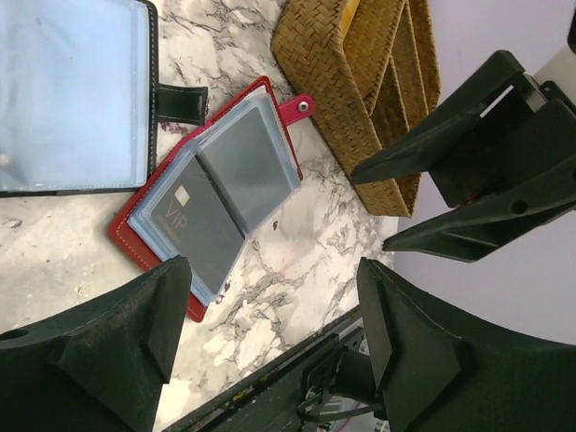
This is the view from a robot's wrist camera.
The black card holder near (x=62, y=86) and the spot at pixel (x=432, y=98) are 581 millimeters apart.
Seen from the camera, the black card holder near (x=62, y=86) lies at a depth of 162 millimeters.
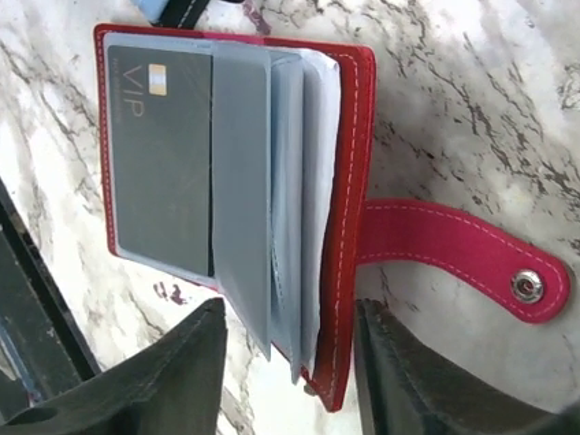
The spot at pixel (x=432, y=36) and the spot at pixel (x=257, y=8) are 66 millimeters apart.
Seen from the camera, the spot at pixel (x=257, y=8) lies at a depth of 189 millimeters.
